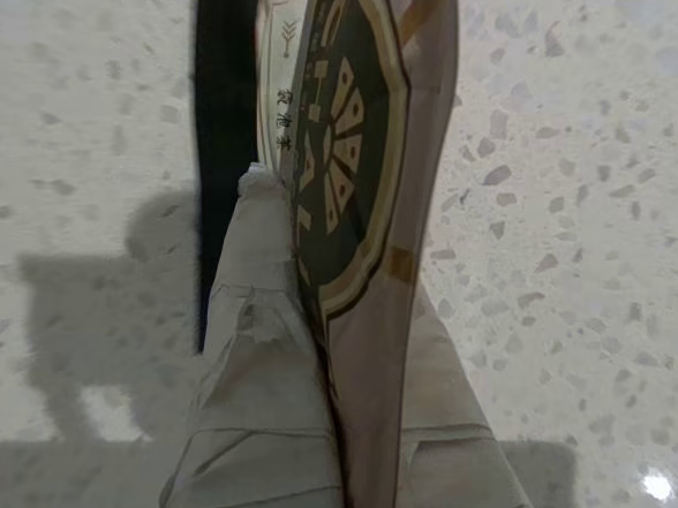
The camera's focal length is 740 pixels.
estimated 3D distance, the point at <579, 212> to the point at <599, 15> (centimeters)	3.3
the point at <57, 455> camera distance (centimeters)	14.4
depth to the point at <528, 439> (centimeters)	14.6
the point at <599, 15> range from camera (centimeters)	12.8
